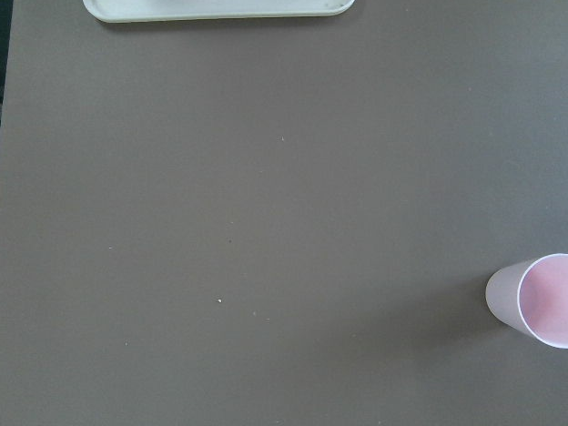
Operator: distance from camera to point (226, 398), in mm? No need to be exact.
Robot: 419 mm.
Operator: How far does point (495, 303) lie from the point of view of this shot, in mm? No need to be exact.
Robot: 407 mm.
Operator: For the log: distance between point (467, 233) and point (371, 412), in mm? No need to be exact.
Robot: 207 mm.
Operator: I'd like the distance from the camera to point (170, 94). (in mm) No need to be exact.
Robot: 473 mm.
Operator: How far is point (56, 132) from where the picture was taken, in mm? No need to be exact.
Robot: 467 mm.
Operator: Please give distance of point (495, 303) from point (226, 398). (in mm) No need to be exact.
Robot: 279 mm.
